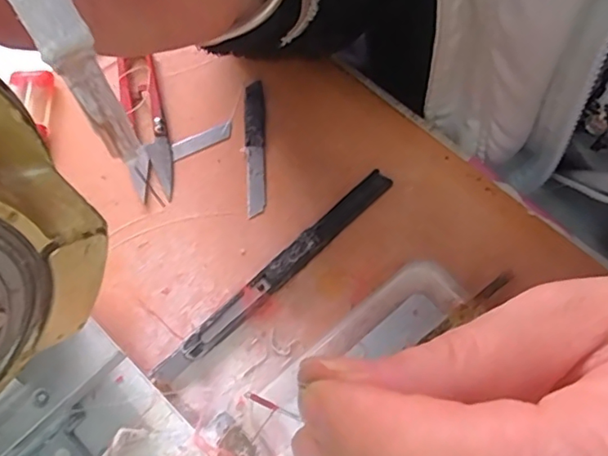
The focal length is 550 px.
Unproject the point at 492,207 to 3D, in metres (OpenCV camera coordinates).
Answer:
(0.094, -0.010, 0.271)

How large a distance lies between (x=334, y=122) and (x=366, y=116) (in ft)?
0.059

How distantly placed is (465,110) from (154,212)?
17.0 cm

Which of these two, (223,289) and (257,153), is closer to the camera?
(223,289)

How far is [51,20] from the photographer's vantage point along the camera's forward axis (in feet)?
0.259

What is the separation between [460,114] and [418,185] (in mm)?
53

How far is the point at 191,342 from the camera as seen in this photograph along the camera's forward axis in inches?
9.22

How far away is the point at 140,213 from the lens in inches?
10.48

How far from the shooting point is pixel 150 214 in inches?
10.48

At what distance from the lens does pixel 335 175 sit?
281 millimetres

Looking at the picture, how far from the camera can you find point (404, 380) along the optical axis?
0.093 metres

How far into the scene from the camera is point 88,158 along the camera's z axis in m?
0.279

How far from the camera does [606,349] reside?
101 mm

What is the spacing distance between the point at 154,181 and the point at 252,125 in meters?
0.058

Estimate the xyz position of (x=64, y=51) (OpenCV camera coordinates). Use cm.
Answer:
(-3.5, -2.6, 8.0)

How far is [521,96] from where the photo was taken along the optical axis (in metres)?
0.248

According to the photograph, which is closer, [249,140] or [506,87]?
[506,87]

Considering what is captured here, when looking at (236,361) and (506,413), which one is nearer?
(506,413)

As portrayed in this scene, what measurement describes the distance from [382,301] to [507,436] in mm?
183

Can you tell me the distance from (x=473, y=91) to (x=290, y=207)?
0.363ft

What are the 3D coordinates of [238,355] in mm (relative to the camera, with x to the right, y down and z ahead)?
(-29, 56, 238)

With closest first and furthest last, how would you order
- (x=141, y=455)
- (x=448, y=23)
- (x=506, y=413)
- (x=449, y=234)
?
1. (x=506, y=413)
2. (x=141, y=455)
3. (x=448, y=23)
4. (x=449, y=234)

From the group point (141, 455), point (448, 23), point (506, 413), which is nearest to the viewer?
point (506, 413)
